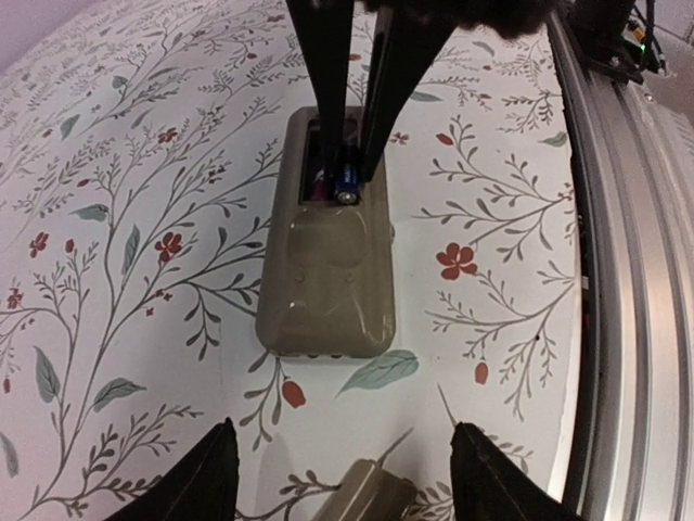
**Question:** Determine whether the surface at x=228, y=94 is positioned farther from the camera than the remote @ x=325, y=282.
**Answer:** Yes

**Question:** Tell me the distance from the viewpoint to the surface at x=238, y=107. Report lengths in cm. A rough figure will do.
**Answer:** About 22 centimeters

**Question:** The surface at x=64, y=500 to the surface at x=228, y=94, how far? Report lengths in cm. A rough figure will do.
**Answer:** About 25 centimeters

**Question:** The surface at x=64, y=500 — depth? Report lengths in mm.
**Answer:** About 98 millimeters

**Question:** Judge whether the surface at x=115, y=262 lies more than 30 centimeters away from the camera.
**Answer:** No

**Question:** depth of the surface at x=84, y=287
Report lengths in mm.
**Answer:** About 151 millimeters

